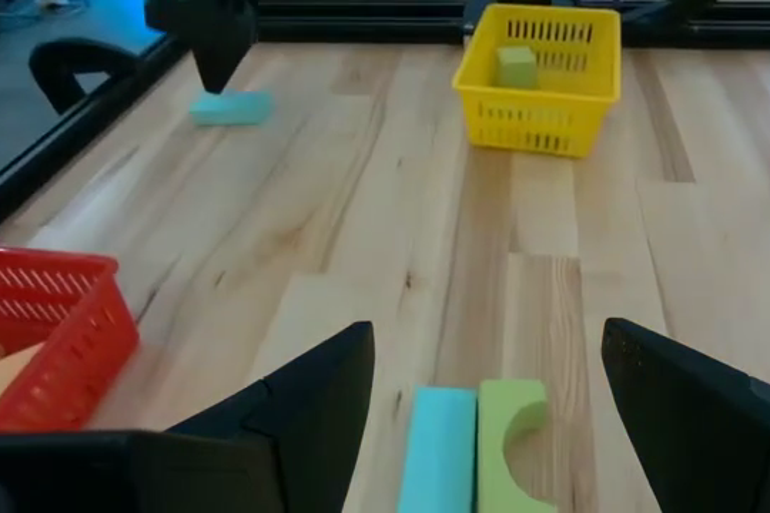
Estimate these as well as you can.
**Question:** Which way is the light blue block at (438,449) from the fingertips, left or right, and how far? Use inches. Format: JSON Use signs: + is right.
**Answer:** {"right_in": -0.5}

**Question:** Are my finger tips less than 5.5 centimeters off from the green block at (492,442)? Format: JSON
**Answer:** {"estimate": false}

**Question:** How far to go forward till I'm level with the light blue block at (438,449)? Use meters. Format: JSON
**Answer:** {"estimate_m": 0.061}

